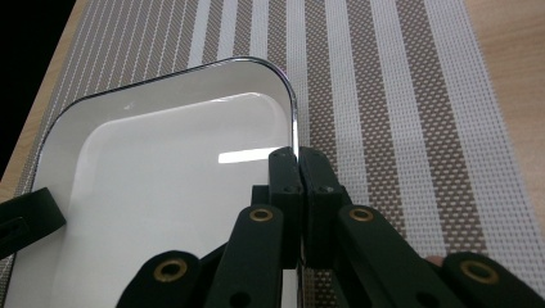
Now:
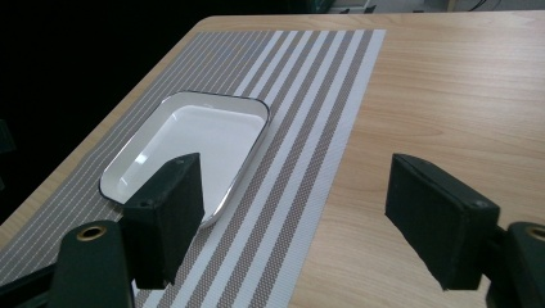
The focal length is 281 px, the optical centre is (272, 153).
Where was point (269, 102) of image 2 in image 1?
[260, 51]
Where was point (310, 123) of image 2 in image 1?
[371, 60]
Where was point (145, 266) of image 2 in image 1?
on the gripper
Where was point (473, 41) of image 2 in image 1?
out of view
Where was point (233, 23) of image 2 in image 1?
out of view
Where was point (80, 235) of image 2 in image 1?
on the gripper
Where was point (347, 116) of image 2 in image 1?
[444, 11]
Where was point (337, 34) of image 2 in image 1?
out of view
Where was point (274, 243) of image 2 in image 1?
out of view
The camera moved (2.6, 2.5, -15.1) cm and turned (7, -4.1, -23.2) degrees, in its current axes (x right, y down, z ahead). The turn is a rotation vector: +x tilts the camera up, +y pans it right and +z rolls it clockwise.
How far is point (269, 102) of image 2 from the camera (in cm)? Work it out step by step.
Same point in image 1: (260, 51)
Lens distortion: small
Corrected for the turn = (260, 51) rotated by (-7, 4.1, 23.2) degrees = (313, 94)
Parallax in x = 313 - 269 = 44 px
Pixels from centre = 313 - 272 = 41 px
Depth = (focal length * move right - pixels from centre * move ahead) / parallax = (281 * 2.6 - 41 * (-15.1)) / 44 = (730.6 - (-619.1)) / 44 = 1349.7 / 44 = 30.7 cm
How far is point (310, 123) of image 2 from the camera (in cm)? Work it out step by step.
Same point in image 1: (371, 60)
Lens distortion: small
Corrected for the turn = (371, 60) rotated by (-7, 4.1, 23.2) degrees = (414, 144)
Parallax in x = 414 - 310 = 104 px
Pixels from centre = 414 - 272 = 142 px
Depth = (focal length * move right - pixels from centre * move ahead) / parallax = (281 * 2.6 - 142 * (-15.1)) / 104 = (730.6 - (-2144.2)) / 104 = 2874.8 / 104 = 27.6 cm
